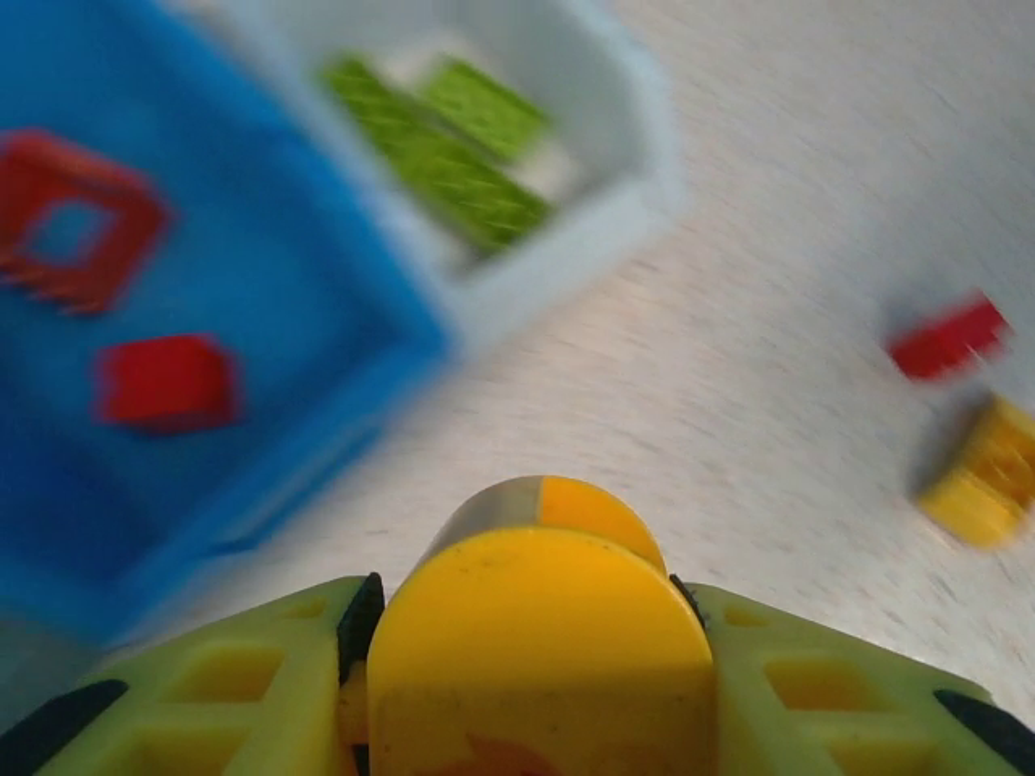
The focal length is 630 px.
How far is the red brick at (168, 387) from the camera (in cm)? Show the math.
Physical size ~ 3.9 cm
Edges: (168, 337), (168, 432)
Size in the image = 432 - 337 = 95 px
Distance from the camera = focal length * physical size / size in the image = 630 * 3.9 / 95 = 25.9 cm
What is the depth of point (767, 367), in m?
0.287
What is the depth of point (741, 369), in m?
0.286
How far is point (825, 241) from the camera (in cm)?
30.5
